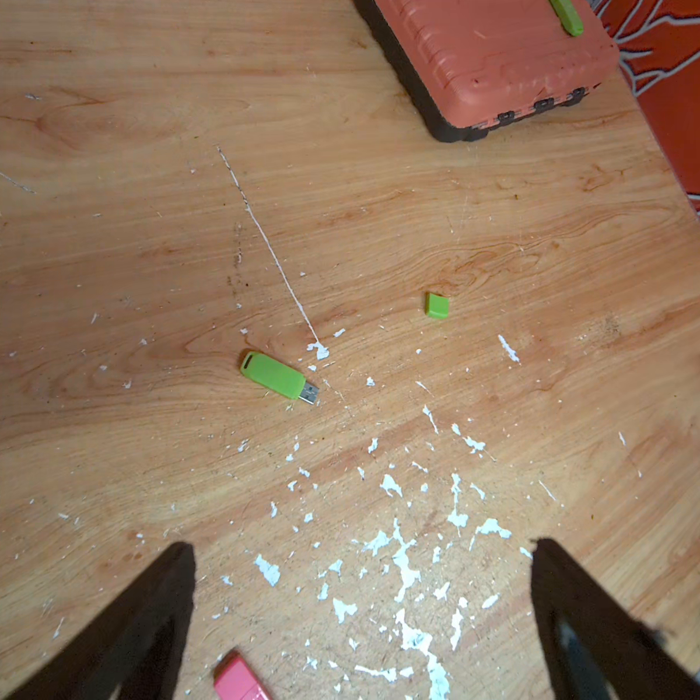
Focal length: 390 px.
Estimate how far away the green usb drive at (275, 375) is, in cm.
26.6
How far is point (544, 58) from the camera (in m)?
0.397
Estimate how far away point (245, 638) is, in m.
0.234
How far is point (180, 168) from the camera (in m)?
0.297
